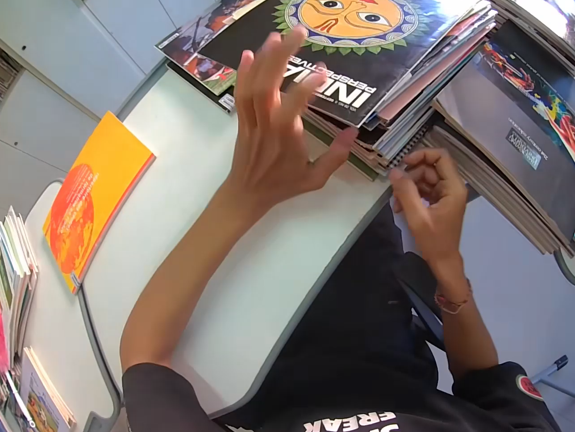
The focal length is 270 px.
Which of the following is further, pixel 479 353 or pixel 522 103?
pixel 479 353

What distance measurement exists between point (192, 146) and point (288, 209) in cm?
17.5

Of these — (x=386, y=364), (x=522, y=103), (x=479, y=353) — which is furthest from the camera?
(x=386, y=364)

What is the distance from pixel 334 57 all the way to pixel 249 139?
109 mm

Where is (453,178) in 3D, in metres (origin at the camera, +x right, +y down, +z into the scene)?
(0.167, -0.041, 0.241)

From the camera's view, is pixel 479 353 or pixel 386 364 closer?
pixel 479 353

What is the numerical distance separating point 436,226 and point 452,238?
0.030 metres

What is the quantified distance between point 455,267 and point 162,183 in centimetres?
40.6

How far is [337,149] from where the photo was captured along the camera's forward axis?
0.242 meters

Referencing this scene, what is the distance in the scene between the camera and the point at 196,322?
328 millimetres

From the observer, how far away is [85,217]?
1.298 feet

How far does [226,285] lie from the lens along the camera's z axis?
33.2cm

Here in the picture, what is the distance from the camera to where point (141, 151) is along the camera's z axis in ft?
1.293

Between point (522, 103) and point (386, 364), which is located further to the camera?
point (386, 364)

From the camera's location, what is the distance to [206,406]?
287mm

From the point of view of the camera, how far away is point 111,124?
42.4 centimetres

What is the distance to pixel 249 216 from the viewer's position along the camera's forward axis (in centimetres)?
28.1

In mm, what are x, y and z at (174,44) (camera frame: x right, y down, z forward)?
(-235, -343, 435)

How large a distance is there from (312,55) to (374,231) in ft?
1.162

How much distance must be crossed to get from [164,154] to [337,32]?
29.8cm

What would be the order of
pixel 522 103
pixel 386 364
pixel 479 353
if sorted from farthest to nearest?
pixel 386 364 → pixel 479 353 → pixel 522 103

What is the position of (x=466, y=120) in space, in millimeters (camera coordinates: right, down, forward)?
(186, -106, 232)

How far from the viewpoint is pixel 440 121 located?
0.251 m
